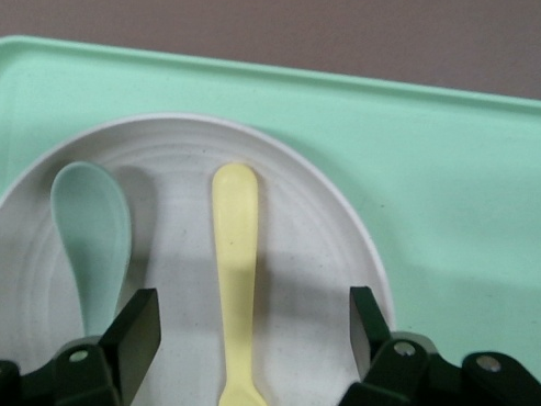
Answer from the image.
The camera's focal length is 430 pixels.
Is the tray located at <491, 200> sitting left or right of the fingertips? I'd say right.
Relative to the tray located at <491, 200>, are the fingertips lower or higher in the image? The fingertips are lower in the image.
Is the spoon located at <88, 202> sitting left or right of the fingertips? I'd say left.
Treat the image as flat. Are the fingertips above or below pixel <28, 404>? The fingertips appear above pixel <28, 404> in the image.
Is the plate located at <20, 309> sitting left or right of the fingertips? I'd say left.
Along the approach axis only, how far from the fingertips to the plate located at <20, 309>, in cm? Roughly 4.4 centimeters.
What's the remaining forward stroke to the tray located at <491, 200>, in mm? Roughly 41 millimeters ahead of the tips.
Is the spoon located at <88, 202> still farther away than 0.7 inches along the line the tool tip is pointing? yes
